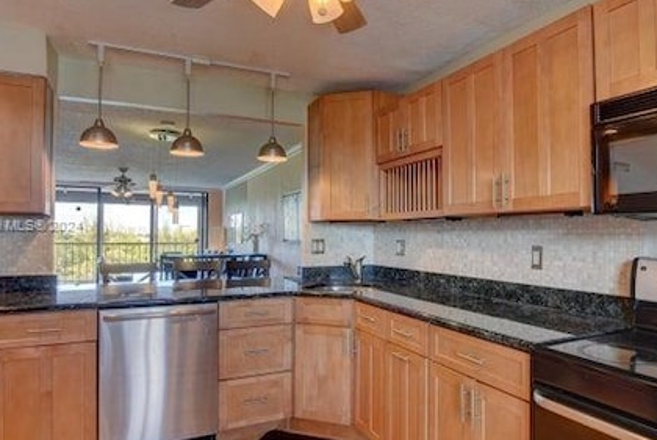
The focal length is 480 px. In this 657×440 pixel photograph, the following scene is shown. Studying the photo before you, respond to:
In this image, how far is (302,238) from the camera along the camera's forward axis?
3732 mm

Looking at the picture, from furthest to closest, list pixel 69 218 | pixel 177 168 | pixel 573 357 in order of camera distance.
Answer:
pixel 177 168
pixel 69 218
pixel 573 357

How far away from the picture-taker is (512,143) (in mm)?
2112

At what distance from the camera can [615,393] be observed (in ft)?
4.26

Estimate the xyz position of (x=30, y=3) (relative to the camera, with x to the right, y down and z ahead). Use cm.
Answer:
(-141, -103, 244)

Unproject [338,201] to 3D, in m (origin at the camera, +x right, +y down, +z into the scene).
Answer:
(0.08, -0.13, 3.35)

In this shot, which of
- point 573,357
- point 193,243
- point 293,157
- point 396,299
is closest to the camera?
point 573,357

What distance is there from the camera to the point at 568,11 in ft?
7.23

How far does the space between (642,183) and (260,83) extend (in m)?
2.61

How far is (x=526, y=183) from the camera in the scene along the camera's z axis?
80.0 inches

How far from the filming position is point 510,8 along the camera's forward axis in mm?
2295

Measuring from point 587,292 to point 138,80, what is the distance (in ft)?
9.85

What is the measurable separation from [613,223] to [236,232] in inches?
328

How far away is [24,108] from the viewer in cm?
279

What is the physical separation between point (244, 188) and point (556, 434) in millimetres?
8385

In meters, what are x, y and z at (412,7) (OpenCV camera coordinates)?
(0.41, -1.03, 2.31)

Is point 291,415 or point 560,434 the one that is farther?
point 291,415

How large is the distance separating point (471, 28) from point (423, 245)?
1390 mm

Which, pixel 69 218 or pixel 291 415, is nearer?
pixel 291 415

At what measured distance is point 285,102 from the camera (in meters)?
3.75

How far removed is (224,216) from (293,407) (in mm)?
8374

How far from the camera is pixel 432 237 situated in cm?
315
